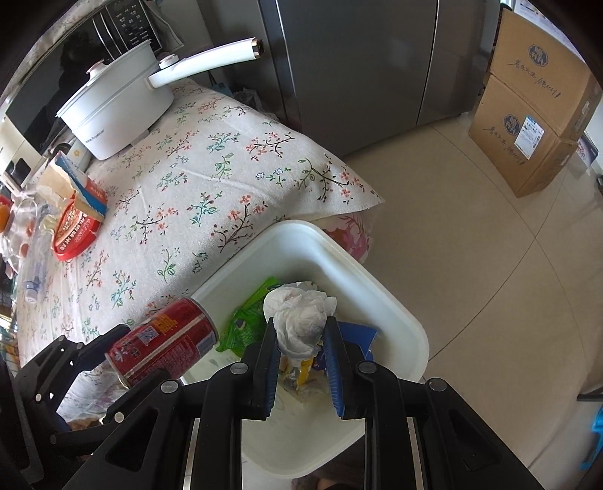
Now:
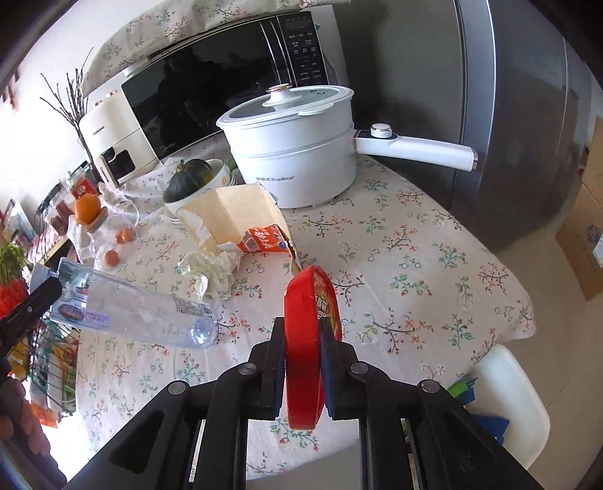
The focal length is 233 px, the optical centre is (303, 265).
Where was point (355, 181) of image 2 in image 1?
[168, 111]
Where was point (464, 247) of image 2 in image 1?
[241, 128]
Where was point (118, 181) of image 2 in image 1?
[20, 186]
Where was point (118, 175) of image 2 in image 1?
[20, 181]
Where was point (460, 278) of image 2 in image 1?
[223, 157]
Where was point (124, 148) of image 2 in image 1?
[19, 157]
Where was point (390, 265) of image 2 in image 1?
[163, 169]
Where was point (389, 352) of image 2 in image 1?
[140, 244]
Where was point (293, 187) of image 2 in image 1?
[106, 138]
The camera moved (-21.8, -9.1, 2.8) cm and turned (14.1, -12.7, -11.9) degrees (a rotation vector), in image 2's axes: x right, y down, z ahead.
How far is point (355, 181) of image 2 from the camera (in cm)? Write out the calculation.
Match in image 1: (168, 111)
Lens distortion: too large to triangulate
Depth by eye ≈ 41.5 cm
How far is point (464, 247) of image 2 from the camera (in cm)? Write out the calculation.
Match in image 1: (241, 128)
Lens distortion: too large to triangulate
Depth by eye ≈ 27.5 cm
